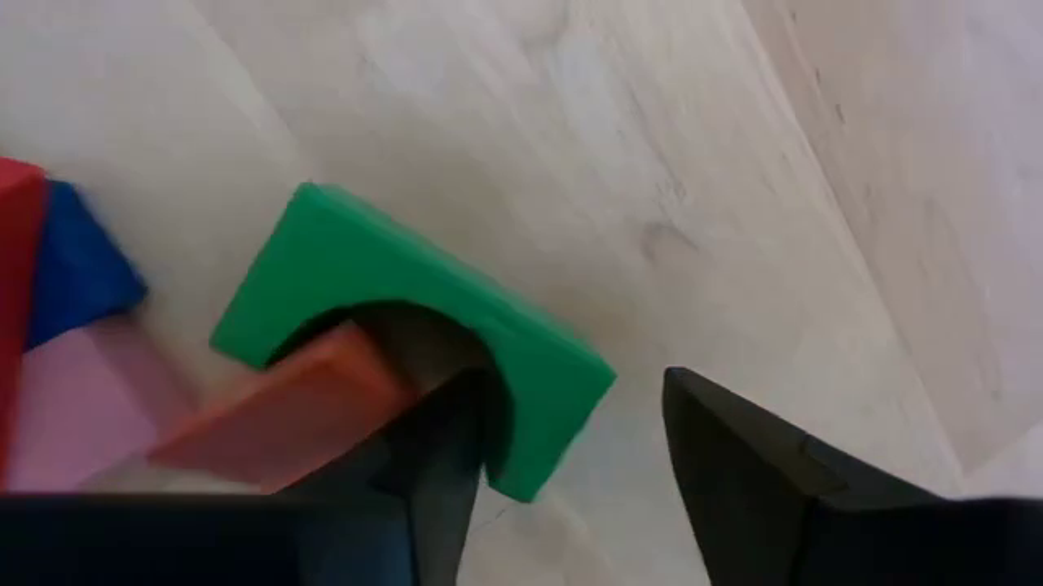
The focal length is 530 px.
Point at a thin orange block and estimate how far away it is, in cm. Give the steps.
Pixel: (277, 417)
Endpoints: (205, 473), (387, 361)
Size in the image = √((387 - 205)² + (473 - 361)²) = 214 px
Real size ≈ 3.8 cm
Distance from the camera = focal length × real size / size in the image = 530 × 3.8 / 214 = 9.4 cm
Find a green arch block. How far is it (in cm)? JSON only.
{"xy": [416, 336], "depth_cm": 11.1}
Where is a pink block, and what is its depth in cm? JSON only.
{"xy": [72, 407], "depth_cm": 9.2}
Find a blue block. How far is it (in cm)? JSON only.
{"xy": [72, 267], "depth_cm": 8.7}
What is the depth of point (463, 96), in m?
0.11
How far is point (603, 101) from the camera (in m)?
0.11
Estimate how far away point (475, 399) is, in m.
0.09
